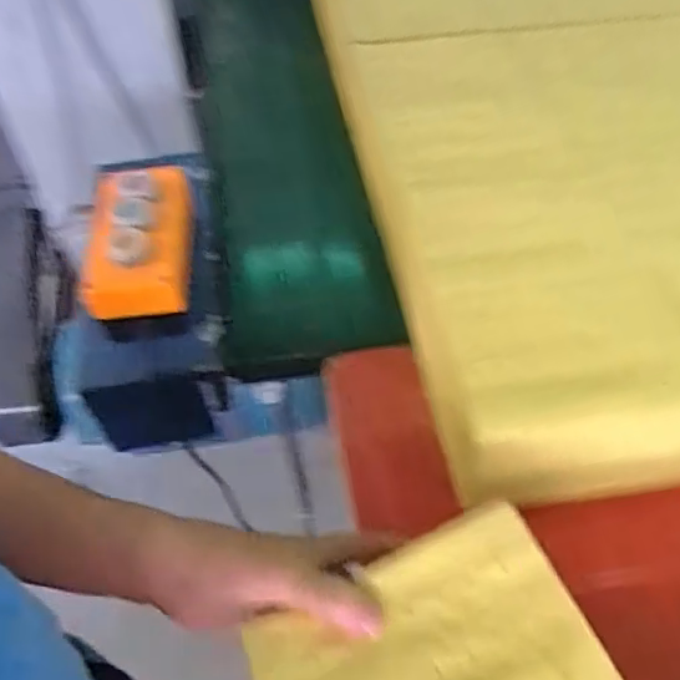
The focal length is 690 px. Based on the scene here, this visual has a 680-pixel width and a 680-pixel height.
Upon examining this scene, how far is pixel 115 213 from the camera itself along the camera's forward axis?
1.833 ft

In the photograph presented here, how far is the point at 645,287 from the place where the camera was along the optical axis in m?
0.506

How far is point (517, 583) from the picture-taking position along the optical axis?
0.356 m

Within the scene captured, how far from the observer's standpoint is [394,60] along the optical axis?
696mm

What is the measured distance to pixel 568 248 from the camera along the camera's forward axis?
0.526m

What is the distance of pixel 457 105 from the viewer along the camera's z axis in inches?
24.49

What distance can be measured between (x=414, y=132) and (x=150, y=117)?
63.8 cm

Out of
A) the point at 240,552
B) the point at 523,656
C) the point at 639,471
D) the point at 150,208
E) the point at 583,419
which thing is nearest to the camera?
the point at 523,656

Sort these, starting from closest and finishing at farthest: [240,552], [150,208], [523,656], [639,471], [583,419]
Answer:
[523,656], [240,552], [583,419], [639,471], [150,208]

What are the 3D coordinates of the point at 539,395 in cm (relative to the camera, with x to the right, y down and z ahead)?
(13.0, 3.6, 45.3)

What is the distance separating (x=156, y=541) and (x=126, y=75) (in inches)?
34.84

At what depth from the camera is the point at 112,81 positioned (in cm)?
106.5

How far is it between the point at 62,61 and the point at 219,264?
0.636 meters

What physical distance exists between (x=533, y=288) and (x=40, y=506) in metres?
0.349

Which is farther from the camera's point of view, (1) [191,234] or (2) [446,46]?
(2) [446,46]

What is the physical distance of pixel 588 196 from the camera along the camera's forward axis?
0.555m

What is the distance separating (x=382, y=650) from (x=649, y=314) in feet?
0.975

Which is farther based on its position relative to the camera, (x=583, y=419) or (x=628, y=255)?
(x=628, y=255)

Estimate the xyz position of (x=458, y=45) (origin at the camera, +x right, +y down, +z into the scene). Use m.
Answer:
(0.118, -0.292, 0.689)

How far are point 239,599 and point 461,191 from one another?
1.135 feet

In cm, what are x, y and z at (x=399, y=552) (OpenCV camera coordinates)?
(3.2, 11.5, 37.6)

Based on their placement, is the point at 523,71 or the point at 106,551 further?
the point at 523,71

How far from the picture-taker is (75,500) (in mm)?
389
